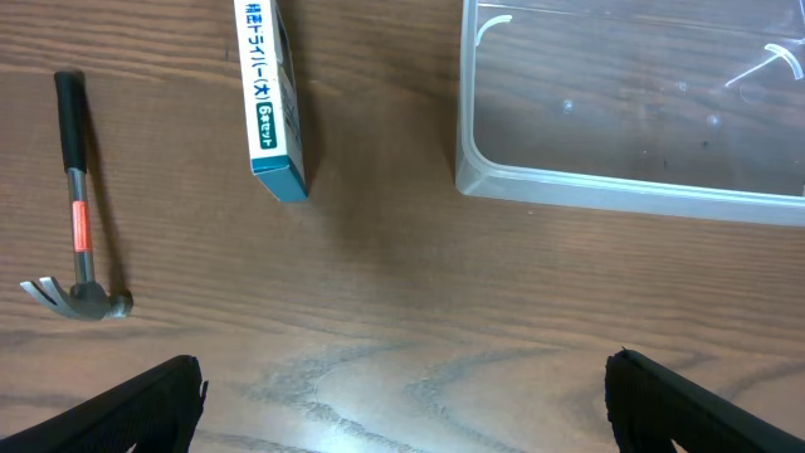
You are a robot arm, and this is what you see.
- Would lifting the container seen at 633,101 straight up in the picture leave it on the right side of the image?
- yes
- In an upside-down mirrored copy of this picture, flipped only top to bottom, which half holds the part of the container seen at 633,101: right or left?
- right
